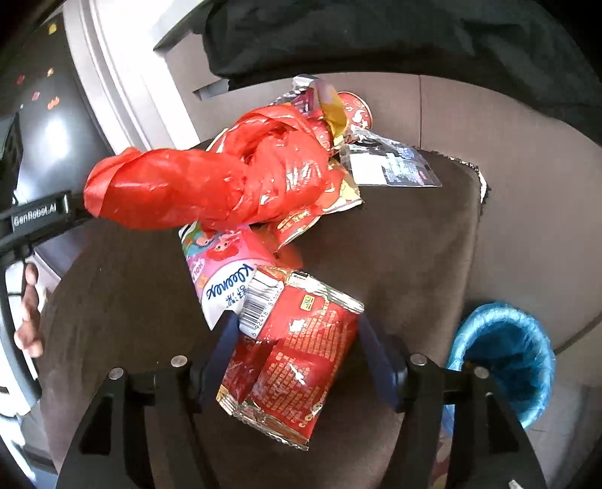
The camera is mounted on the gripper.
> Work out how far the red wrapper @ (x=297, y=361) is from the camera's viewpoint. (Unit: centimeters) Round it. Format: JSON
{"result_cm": 10}
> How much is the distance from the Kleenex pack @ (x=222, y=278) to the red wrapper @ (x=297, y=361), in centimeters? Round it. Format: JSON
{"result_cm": 7}
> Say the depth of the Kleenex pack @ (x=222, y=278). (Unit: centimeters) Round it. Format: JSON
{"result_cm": 13}
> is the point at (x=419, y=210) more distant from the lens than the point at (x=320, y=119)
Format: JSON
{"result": false}
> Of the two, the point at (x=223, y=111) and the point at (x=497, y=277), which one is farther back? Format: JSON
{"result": "point at (x=223, y=111)"}
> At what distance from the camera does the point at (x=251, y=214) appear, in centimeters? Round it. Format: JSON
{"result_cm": 13}
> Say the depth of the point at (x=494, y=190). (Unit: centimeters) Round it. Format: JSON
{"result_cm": 20}
